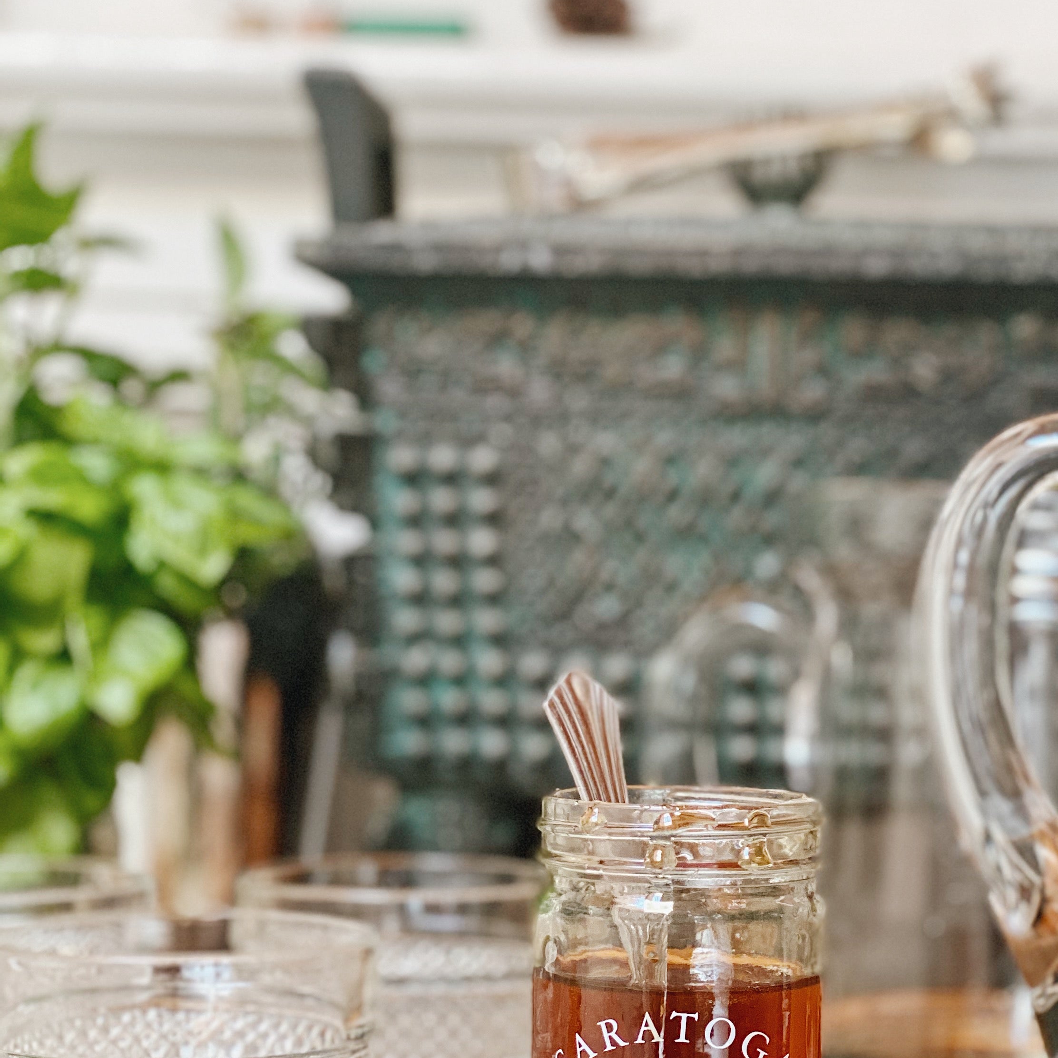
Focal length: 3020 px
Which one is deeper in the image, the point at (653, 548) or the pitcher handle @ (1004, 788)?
The point at (653, 548).
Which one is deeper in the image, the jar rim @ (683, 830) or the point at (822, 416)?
The point at (822, 416).
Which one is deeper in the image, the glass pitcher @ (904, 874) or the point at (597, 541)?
The point at (597, 541).
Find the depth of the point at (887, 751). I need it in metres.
Around 0.749 metres.
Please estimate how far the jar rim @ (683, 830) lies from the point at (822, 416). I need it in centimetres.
Around 32.7 centimetres.
